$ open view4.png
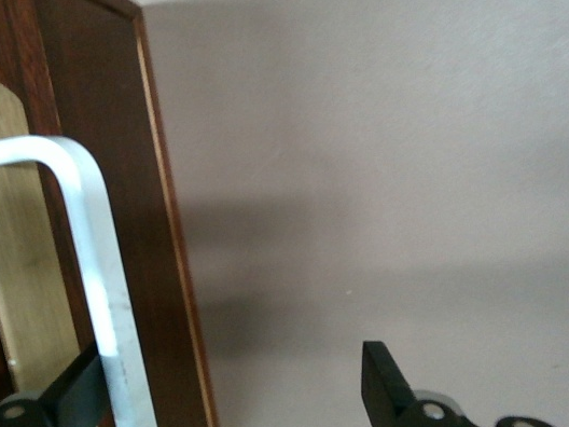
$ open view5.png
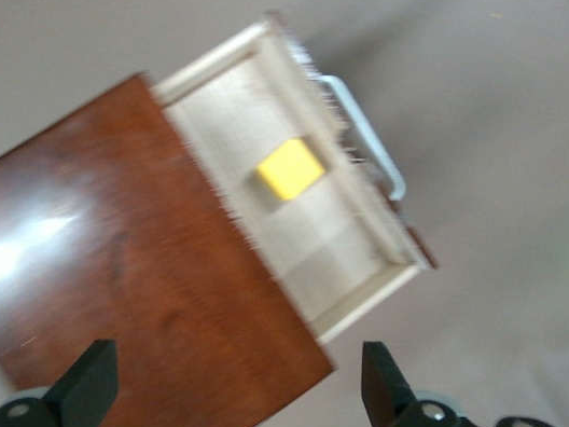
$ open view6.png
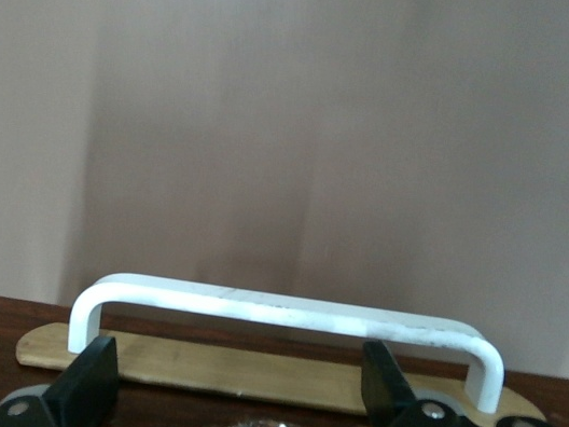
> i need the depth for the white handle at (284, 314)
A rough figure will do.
16cm.
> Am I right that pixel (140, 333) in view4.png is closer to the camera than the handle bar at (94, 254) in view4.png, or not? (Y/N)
N.
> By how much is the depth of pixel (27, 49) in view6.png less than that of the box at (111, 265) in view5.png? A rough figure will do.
10cm.
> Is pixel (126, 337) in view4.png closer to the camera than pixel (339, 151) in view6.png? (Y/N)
Y.
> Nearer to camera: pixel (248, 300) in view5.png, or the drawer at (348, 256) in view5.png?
Pixel (248, 300) in view5.png.
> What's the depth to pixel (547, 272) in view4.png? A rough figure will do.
25cm.
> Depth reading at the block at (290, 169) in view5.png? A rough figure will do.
45cm.
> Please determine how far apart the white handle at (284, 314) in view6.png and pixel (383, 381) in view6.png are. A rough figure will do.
4cm.
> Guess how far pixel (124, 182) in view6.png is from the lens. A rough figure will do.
30cm.
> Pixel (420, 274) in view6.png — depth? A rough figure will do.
32cm.
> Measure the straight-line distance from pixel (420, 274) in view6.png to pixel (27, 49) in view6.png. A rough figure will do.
32cm.
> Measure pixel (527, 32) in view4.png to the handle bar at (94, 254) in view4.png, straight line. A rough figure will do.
24cm.
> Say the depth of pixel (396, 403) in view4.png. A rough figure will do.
12cm.
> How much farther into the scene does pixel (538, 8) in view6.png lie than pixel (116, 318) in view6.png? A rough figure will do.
7cm.
